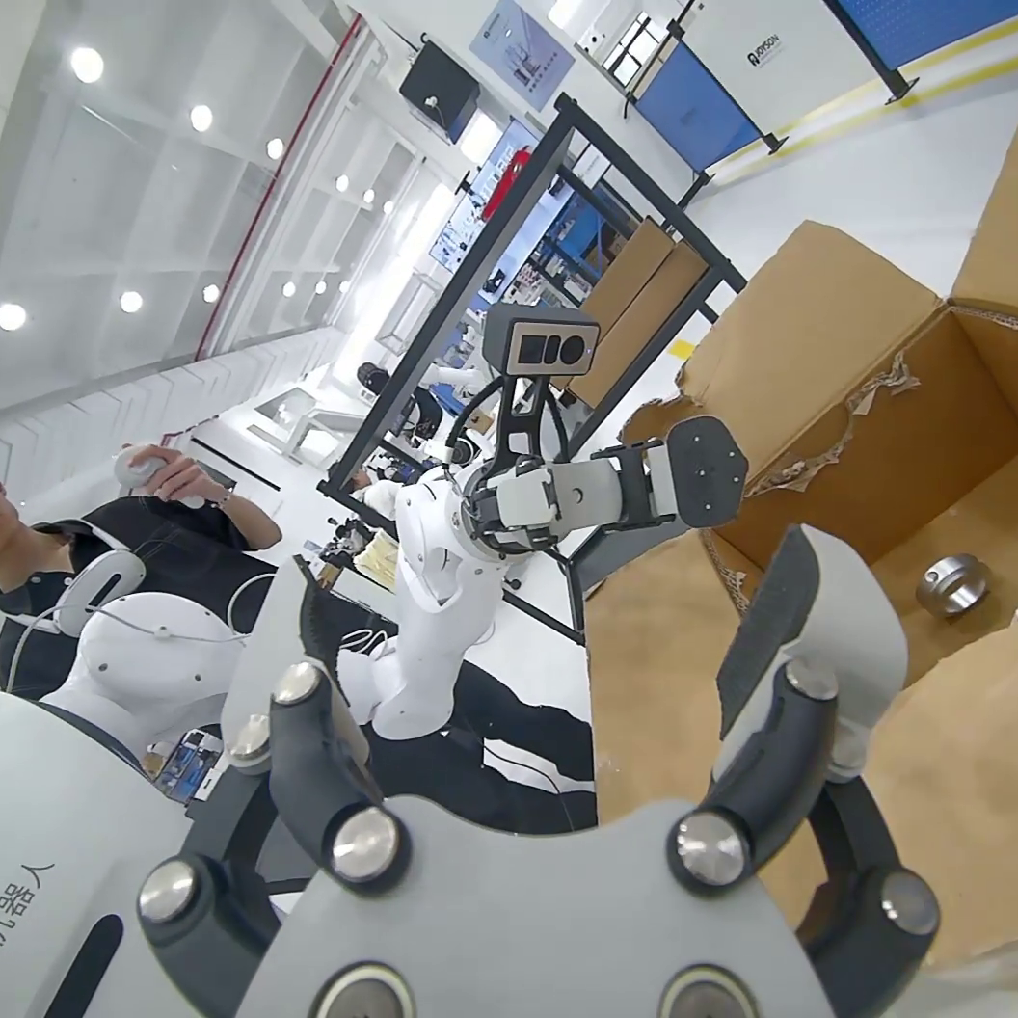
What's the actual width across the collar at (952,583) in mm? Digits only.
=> 51
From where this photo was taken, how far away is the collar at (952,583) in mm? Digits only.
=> 331
